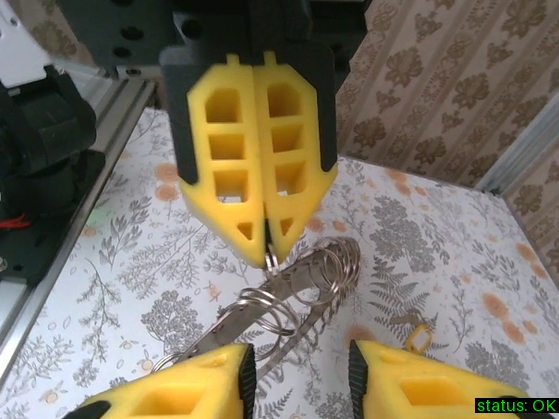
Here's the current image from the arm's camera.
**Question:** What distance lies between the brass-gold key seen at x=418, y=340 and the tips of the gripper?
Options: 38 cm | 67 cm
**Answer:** 38 cm

